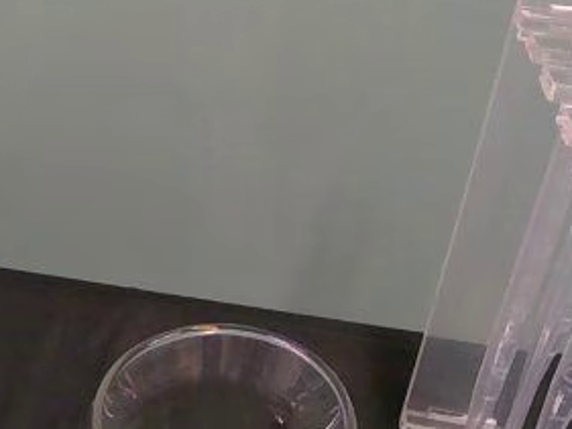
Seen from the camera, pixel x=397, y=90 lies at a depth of 61 centimeters.
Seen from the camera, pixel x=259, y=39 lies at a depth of 59 centimeters.
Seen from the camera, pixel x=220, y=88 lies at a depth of 62 centimeters.
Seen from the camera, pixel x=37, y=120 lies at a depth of 65 centimeters.
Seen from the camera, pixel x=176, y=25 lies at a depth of 59 centimeters.
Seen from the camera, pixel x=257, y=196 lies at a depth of 68 centimeters.
